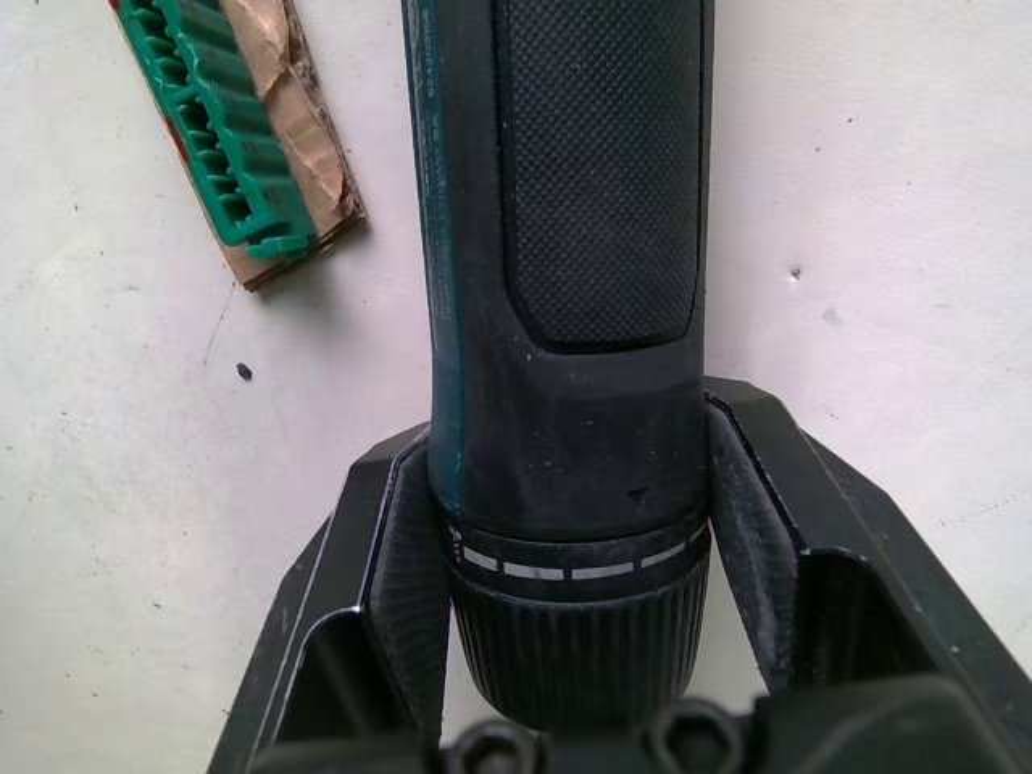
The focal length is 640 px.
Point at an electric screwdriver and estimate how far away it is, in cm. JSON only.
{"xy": [560, 112], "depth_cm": 6.6}
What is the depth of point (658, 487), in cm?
7.7
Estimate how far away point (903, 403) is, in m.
0.11
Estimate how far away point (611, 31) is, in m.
0.07
